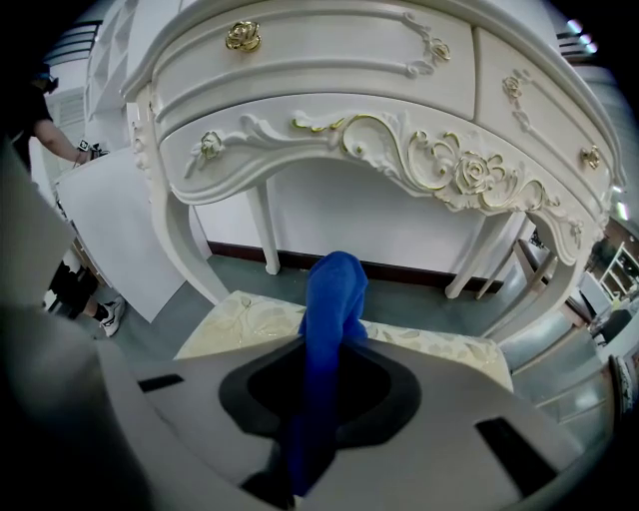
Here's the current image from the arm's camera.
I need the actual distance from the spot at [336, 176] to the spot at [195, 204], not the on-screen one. 18.3 inches
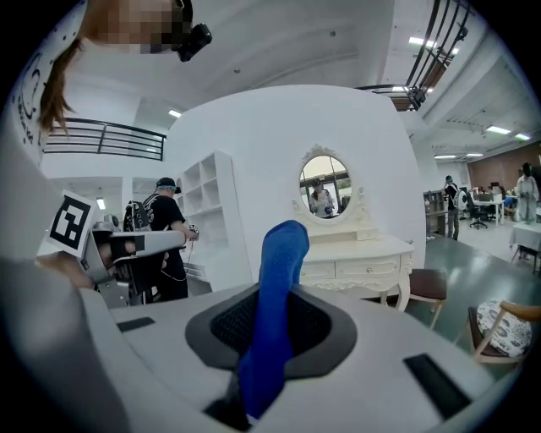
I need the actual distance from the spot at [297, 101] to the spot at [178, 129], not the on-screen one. 97.8 inches
